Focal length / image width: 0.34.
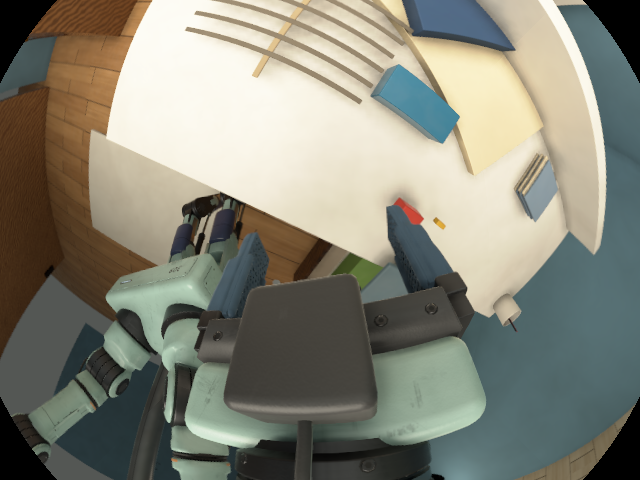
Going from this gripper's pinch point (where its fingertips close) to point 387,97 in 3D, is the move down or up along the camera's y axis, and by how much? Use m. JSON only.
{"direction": "up", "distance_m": 0.193}

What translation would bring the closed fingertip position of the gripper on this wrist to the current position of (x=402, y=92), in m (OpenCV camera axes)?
(0.113, -0.202, 0.077)

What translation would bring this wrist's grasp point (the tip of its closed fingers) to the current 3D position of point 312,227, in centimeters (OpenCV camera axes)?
(-1.7, -2.0, 25.9)

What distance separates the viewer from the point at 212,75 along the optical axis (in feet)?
0.792

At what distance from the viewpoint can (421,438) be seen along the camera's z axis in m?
0.033

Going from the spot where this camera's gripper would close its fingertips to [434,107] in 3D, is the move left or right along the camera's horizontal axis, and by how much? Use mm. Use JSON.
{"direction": "right", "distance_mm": 167}

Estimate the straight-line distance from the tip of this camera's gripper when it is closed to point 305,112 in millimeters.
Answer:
239

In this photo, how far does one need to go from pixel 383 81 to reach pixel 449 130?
127 millimetres

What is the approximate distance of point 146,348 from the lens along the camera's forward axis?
0.359 metres

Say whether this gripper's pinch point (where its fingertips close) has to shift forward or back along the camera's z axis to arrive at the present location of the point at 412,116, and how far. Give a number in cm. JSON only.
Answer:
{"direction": "forward", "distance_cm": 9.7}

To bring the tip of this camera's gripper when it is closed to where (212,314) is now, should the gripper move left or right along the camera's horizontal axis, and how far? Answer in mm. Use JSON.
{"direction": "left", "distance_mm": 56}

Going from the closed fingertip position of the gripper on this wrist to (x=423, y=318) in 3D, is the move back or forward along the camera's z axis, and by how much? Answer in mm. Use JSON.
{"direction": "back", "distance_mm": 98}

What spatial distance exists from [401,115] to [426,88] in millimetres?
63

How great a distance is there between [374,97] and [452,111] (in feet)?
0.411

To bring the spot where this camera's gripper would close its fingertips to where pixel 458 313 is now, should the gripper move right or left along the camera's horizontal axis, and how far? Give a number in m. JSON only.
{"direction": "right", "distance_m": 0.050}

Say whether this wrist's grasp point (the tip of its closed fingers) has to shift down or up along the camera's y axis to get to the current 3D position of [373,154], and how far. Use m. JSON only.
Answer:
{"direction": "up", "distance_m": 0.142}

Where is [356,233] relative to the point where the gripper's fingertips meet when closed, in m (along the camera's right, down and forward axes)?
(0.071, -0.009, 0.272)

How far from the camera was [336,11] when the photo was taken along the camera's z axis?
192mm

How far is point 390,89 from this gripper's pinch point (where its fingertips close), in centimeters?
23.6

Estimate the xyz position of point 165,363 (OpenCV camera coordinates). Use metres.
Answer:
(-0.273, 0.219, 0.266)
